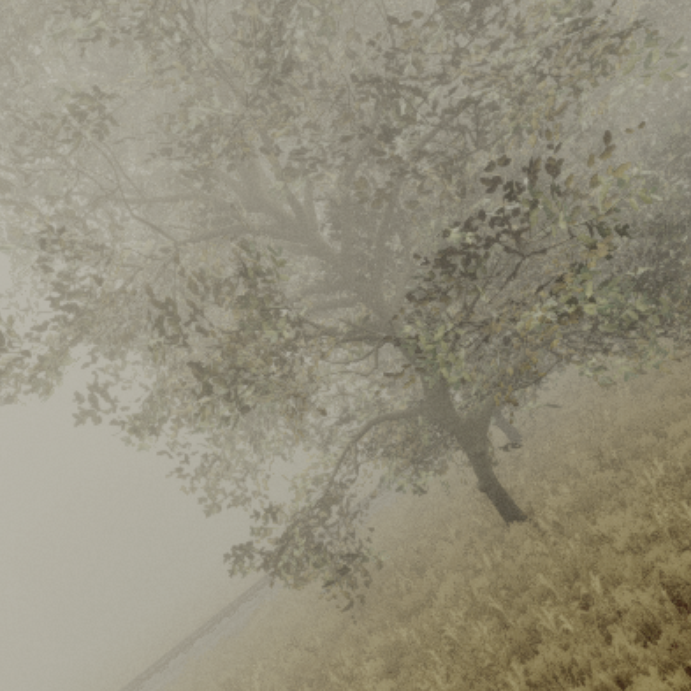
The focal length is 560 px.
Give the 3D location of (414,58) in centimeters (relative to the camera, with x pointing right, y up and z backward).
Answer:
(85, 365, -783)

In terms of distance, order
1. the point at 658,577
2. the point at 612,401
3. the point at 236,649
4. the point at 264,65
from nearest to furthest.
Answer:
the point at 658,577 < the point at 264,65 < the point at 612,401 < the point at 236,649

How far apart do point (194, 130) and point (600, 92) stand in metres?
14.7

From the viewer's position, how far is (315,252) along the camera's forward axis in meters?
12.4

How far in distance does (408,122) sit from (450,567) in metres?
8.32

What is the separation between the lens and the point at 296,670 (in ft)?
37.9

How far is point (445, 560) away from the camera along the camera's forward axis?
12075 mm

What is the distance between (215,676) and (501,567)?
11.5 m

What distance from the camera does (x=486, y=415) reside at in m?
11.6

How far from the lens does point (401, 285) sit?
12595mm

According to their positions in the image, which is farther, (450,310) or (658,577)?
(450,310)

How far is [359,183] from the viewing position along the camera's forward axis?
9396 millimetres

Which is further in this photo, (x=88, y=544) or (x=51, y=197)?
(x=88, y=544)

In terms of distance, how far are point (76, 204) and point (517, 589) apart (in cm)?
1071

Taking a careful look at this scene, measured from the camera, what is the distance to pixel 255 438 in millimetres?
14866

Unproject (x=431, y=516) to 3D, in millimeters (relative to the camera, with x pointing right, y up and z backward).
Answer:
(2533, -5158, -16501)

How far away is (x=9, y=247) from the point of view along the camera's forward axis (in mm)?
7226

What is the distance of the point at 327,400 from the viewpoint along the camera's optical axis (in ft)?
64.8

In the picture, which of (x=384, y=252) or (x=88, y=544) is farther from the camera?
(x=88, y=544)

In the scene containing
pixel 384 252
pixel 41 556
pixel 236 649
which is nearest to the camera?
pixel 384 252
